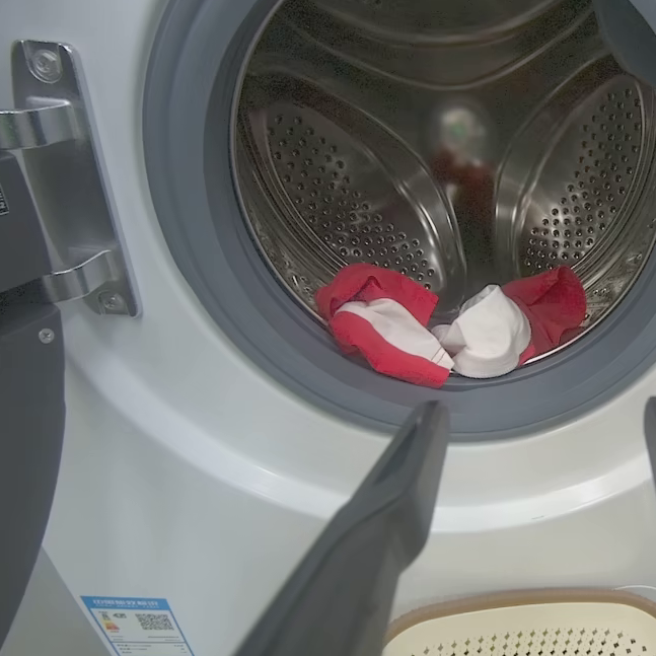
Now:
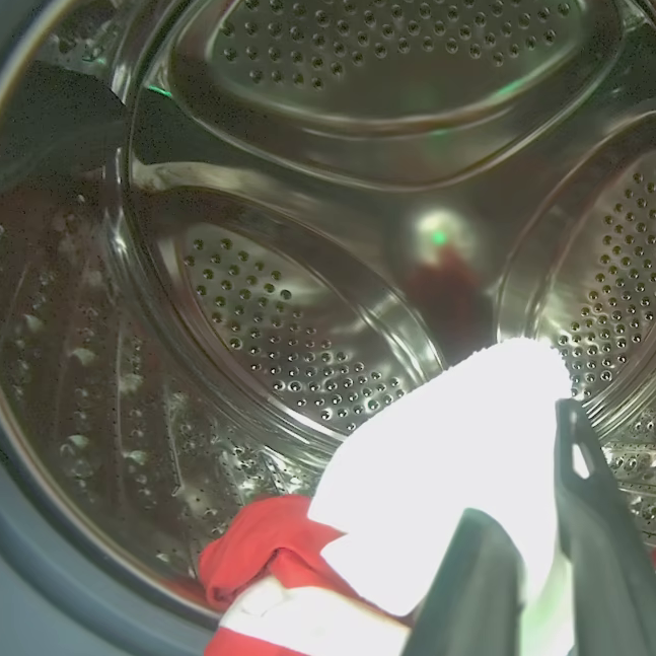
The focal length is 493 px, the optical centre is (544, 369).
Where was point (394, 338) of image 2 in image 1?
[420, 206]
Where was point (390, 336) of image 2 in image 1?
[417, 204]
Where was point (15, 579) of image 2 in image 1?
[263, 272]
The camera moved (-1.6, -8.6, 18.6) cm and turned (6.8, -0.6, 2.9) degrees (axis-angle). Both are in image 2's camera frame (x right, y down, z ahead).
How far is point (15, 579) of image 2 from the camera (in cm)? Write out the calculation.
Match in image 1: (263, 272)
Lens distortion: too large to triangulate
Estimated depth ~ 15.2 cm
